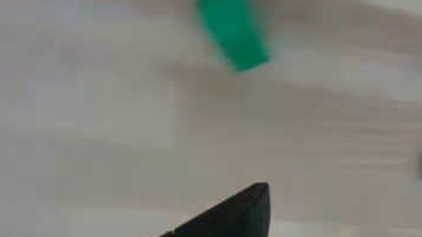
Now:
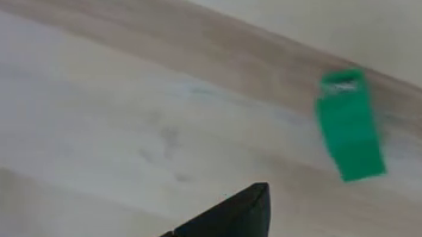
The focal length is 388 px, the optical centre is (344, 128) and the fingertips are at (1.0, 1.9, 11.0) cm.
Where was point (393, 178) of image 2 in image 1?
[279, 65]
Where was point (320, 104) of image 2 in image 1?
[200, 2]
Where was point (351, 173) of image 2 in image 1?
[240, 63]
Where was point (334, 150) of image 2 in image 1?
[221, 41]
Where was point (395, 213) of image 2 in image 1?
[287, 98]
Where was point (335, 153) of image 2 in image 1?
[223, 44]
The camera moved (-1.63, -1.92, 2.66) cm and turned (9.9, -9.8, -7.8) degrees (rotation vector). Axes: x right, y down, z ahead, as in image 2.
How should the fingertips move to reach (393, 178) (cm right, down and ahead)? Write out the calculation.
Same point in image 1: (279, 65)
Lens distortion: small
With the camera's turn undone = (279, 65) rotated by (-9.9, 9.8, 7.8) degrees = (351, 129)
Parallax in y = 129 - 178 = -49 px
Pixels from centre = 129 - 128 = 1 px
Depth = (focal length * move down - pixels from centre * move ahead) / parallax = (388 * (-1.92) - 1 * 2.66) / (-49) = (-744.96 - 2.66) / (-49) = -747.62 / (-49) = 15.3 cm
Right of the camera = (x - centre x) * depth / focal length = (393 - 344) * 15.3 / 388 = 1.9 cm
Down from the camera = (y - centre y) * depth / focal length = (178 - 128) * 15.3 / 388 = 2.0 cm
From the fingertips = (right, down, depth) - fingertips = (1.9, 2.0, 15.3) - (1.0, 1.9, 11.0) = (0.9, 0.1, 4.3) cm
Between the fingers? no
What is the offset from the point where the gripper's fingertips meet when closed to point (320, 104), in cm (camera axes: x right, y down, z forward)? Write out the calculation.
Same point in image 1: (200, 2)
Lens distortion: small
With the camera's turn undone = (200, 2) rotated by (-9.9, 9.8, 7.8) degrees = (288, 64)
Parallax in y = 64 - 104 = -40 px
Pixels from centre = 64 - 128 = -64 px
Depth = (focal length * move down - pixels from centre * move ahead) / parallax = (388 * (-1.92) - (-64) * 2.66) / (-40) = (-744.96 - (-170.24)) / (-40) = -574.72 / (-40) = 14.4 cm
Right of the camera = (x - centre x) * depth / focal length = (320 - 344) * 14.4 / 388 = -0.9 cm
Down from the camera = (y - centre y) * depth / focal length = (104 - 128) * 14.4 / 388 = -0.9 cm
From the fingertips = (right, down, depth) - fingertips = (-0.9, -0.9, 14.4) - (1.0, 1.9, 11.0) = (-1.9, -2.8, 3.4) cm
Between the fingers? no
